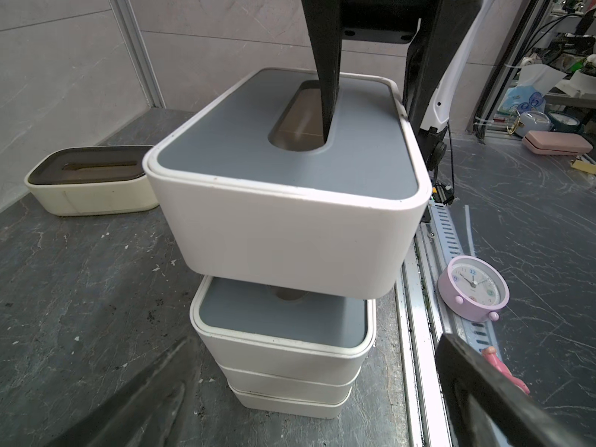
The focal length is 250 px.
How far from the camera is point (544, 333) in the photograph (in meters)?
0.32

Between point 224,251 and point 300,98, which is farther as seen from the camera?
point 300,98

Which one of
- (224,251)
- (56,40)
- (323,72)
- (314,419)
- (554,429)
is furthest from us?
(56,40)

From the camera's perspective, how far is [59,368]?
1.056 ft

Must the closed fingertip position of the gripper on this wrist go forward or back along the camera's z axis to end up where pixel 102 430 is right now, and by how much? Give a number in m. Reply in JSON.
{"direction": "back", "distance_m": 0.035}

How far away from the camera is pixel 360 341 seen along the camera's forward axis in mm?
160

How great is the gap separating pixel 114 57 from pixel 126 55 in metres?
0.05

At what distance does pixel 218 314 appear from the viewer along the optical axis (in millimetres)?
174

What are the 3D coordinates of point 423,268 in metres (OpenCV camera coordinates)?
(0.208, 0.069, 0.399)

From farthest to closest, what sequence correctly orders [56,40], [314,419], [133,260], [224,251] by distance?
[56,40], [133,260], [314,419], [224,251]

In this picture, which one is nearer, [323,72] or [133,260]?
[323,72]

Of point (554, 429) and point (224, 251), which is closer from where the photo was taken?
point (554, 429)

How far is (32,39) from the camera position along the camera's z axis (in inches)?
21.02

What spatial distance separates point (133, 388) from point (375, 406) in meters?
0.29

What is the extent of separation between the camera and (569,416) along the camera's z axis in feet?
0.86

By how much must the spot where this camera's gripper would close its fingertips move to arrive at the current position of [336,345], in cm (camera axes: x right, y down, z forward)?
(1.7, 2.5, 6.2)

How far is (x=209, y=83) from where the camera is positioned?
791 mm

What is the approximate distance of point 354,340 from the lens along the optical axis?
16.1 cm

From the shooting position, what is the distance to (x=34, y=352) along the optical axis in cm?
33.6

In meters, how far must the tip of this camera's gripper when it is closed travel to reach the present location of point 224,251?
0.06

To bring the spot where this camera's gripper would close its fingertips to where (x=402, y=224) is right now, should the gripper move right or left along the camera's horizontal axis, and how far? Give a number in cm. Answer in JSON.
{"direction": "right", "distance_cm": 3.1}

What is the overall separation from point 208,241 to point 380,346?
0.29m

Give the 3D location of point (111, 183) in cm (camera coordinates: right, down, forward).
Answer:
(-30.8, -6.4, 44.4)

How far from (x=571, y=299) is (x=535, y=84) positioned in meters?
0.76

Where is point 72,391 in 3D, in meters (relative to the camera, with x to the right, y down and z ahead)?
(-0.247, 0.173, 0.306)

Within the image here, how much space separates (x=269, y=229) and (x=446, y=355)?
8.0 cm

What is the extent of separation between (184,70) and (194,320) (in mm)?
834
